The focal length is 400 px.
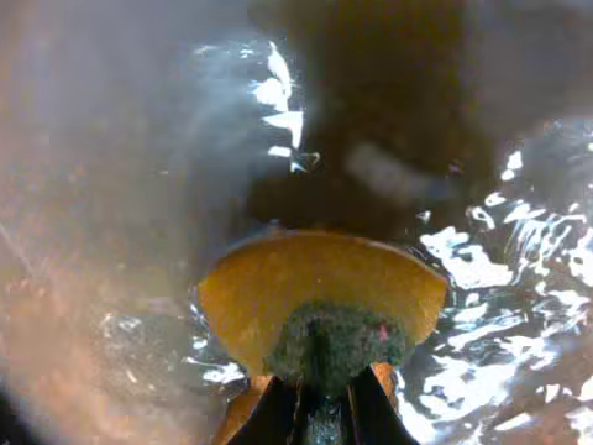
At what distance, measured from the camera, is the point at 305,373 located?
7.3 centimetres

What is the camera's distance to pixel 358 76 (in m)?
0.073

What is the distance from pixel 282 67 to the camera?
0.074m

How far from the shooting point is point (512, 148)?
0.243 feet

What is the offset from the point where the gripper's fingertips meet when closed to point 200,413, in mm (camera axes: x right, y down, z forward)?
(-33, 20, 22)

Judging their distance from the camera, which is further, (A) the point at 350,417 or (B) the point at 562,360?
(B) the point at 562,360

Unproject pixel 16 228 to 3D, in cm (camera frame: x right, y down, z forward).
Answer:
(-6.5, 0.1, 9.8)

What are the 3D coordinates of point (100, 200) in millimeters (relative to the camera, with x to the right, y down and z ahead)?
(-43, -5, 90)

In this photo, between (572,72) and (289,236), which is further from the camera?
(289,236)

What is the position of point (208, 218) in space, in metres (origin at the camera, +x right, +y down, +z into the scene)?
(-0.019, -0.001, 0.089)

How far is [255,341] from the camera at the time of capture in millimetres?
86

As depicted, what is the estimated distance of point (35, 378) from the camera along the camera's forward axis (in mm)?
119

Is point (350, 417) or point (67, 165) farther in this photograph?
point (67, 165)

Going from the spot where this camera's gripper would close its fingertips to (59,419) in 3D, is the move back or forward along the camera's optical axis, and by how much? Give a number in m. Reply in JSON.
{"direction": "forward", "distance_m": 0.029}

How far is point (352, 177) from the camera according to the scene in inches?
3.20

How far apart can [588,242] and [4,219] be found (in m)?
0.130

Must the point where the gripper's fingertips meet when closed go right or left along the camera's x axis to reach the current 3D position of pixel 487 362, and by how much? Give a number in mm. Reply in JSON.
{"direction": "right", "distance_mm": 40}

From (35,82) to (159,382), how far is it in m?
0.080

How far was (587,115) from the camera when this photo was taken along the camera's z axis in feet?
0.231

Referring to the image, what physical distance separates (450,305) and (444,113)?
44 mm

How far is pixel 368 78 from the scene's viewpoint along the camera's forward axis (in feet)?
0.240

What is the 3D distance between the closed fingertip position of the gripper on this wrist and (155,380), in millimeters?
50

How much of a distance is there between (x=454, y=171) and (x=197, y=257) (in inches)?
2.34

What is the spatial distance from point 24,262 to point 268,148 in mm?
69

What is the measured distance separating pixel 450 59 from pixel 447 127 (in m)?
0.012
